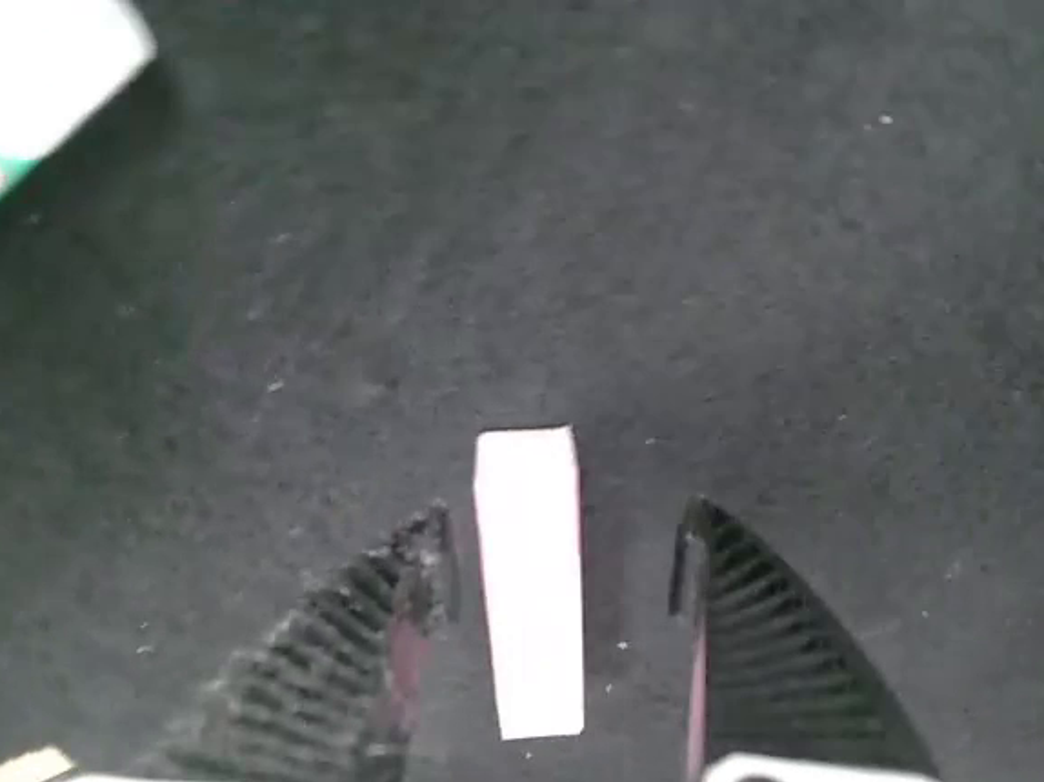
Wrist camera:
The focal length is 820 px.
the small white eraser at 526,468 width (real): 1.7 cm
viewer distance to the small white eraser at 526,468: 13.8 cm
